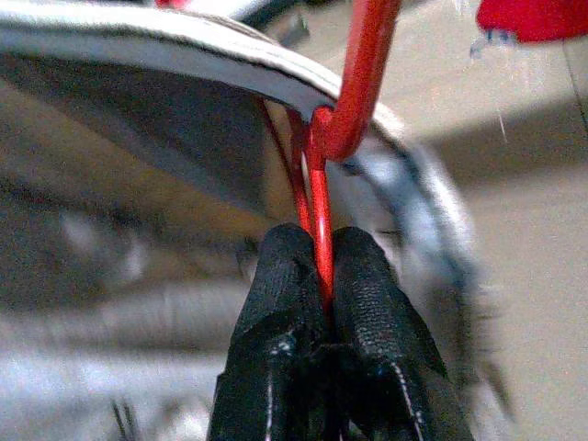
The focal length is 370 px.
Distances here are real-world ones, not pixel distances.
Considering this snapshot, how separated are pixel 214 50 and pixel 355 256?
0.187 feet

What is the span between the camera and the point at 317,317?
0.06 metres

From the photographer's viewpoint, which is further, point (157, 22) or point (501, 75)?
point (501, 75)

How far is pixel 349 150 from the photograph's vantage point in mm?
66

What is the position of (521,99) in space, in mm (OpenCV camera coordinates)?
(561, -293, 918)

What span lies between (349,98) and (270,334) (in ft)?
0.13

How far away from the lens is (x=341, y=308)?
0.218 ft

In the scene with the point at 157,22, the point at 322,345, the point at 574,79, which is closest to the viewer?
the point at 322,345

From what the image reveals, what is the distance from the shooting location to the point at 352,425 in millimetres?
60

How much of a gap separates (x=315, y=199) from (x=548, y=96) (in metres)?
1.03

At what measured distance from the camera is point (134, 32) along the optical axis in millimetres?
85

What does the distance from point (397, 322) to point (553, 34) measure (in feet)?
3.97

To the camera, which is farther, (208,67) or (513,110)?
(513,110)

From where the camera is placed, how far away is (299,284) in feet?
0.22

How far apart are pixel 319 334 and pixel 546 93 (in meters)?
1.07

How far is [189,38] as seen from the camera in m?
0.09

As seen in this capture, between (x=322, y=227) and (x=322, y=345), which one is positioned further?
(x=322, y=227)

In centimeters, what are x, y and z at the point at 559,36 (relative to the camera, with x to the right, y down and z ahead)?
(67.4, -46.3, 94.6)

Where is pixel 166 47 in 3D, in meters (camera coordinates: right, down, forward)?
(-0.031, -0.040, 0.087)

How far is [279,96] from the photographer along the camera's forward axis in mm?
92

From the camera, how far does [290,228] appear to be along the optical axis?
0.284ft

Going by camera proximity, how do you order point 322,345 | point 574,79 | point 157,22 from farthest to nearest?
point 574,79, point 157,22, point 322,345

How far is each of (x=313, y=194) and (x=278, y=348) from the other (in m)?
0.04
